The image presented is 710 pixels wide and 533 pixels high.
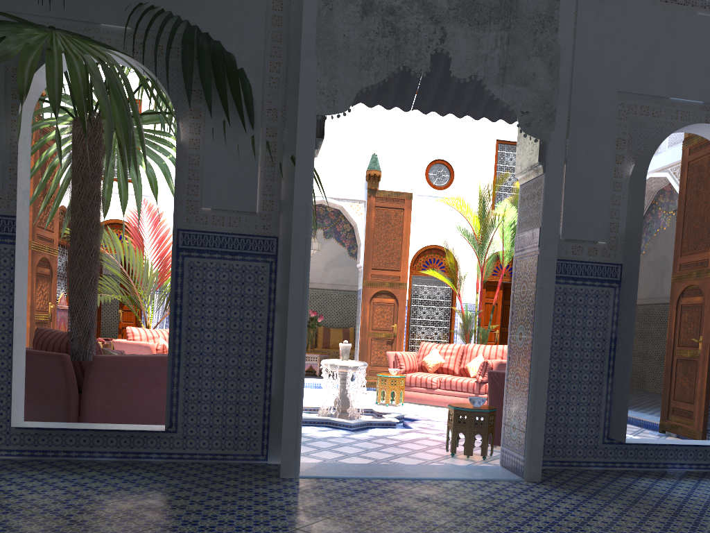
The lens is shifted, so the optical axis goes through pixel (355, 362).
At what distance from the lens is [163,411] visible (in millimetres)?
3823

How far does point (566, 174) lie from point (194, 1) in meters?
1.99

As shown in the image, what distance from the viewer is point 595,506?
2537 millimetres

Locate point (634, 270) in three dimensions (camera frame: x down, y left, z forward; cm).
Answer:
(-48, -144, 313)

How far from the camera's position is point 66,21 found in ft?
8.94

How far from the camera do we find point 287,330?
268cm

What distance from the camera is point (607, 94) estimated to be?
315 centimetres

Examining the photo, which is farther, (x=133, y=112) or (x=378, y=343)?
(x=378, y=343)

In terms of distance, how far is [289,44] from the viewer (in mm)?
2900

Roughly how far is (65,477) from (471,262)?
247 inches

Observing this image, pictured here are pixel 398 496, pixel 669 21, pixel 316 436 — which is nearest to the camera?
pixel 398 496

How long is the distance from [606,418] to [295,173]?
2063 mm

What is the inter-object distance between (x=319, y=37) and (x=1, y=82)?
142 centimetres

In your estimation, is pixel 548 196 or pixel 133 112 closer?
pixel 133 112

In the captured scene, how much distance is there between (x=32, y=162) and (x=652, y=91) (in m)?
4.92

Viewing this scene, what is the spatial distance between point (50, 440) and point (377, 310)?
5.24 m

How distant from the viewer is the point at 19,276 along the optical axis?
267cm

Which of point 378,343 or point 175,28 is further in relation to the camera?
point 378,343

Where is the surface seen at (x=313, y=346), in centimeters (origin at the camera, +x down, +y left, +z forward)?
(-22, 59, 856)

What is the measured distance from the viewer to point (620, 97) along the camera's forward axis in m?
3.17

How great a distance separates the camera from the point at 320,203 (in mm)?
7782

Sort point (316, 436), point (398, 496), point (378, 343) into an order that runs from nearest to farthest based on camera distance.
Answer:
point (398, 496) < point (316, 436) < point (378, 343)

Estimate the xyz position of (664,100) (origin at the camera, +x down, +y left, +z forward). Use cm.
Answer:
(-138, -164, 322)
